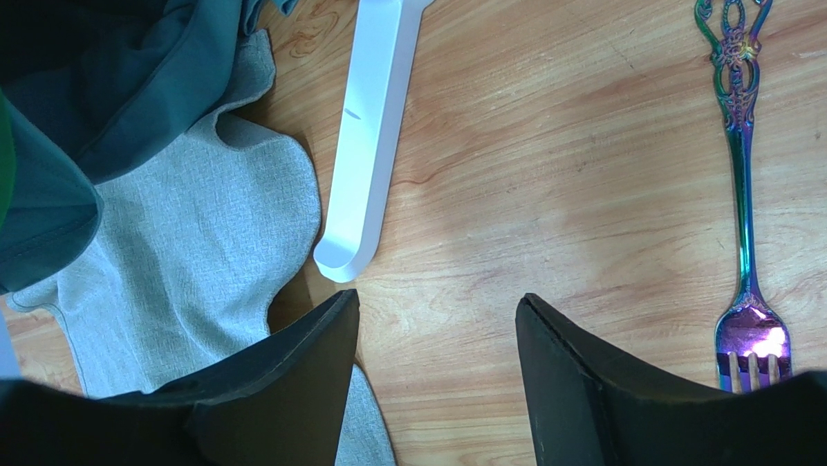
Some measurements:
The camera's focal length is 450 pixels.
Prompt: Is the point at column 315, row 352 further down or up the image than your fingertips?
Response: down

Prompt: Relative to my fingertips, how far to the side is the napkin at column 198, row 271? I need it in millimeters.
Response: left by 208 mm

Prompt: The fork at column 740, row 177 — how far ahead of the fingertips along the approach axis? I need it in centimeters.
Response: approx. 5.8 cm

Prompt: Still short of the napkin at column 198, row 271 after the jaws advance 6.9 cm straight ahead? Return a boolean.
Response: true

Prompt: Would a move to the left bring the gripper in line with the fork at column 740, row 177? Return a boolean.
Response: false

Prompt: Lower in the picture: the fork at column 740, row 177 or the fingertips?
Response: the fingertips

